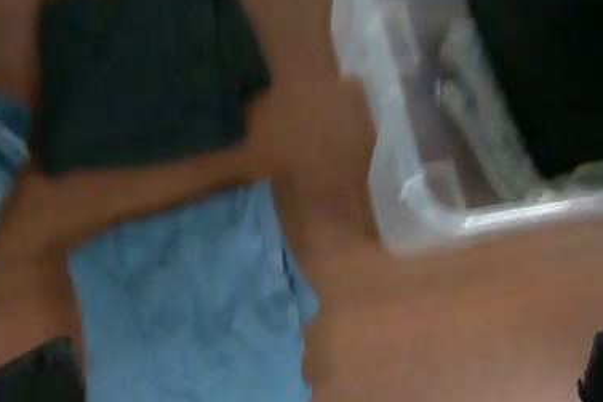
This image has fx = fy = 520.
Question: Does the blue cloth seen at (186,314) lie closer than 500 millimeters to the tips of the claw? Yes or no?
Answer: yes

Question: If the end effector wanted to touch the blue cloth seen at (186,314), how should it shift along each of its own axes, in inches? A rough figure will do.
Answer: left: 4 inches / down: 6 inches / forward: 8 inches

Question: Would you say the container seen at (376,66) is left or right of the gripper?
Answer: right

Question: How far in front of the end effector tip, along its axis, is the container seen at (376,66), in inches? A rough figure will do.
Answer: 10 inches

